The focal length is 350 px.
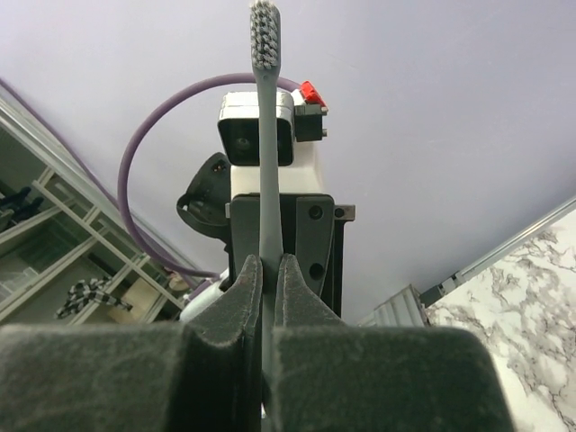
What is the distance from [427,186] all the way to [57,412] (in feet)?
2.141

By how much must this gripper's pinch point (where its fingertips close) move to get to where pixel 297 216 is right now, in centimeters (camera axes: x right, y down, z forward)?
(1.0, -2.1, 4.7)

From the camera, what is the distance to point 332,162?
2.036 feet

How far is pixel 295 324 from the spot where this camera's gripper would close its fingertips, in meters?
0.071

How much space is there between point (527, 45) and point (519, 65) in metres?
0.028

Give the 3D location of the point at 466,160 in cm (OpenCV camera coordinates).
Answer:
(30.0, -9.9, 59.7)

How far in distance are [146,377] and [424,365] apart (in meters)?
0.025

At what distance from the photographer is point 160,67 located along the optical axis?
0.577m

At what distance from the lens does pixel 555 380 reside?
395 mm

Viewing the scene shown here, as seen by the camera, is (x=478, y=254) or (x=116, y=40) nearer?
(x=116, y=40)

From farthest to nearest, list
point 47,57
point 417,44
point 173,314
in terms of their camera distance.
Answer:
point 173,314 → point 47,57 → point 417,44

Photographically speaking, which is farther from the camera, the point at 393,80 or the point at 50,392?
the point at 393,80

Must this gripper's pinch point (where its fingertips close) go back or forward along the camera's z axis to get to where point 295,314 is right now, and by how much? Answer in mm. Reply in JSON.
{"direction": "back", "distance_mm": 65}

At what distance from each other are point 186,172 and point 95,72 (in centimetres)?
22.1

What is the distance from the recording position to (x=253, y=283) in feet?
0.352

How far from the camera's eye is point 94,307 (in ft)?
7.115

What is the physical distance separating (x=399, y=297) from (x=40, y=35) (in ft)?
2.593

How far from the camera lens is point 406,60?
543mm

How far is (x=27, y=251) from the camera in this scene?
2.276 m

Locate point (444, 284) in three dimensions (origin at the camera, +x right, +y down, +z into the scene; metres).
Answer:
(0.293, 0.127, 0.671)

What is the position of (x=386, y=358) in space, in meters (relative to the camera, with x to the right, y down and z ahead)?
(0.009, 0.013, 0.032)

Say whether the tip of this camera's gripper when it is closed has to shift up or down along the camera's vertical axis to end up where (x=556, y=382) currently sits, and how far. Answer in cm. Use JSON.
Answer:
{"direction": "down", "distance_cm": 16.5}

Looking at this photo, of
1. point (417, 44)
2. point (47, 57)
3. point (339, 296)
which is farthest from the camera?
point (47, 57)

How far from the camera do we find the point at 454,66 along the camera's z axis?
1.773 feet

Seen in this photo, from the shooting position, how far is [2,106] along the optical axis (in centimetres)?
61.9

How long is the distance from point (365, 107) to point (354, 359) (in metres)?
0.592

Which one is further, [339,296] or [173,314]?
[173,314]
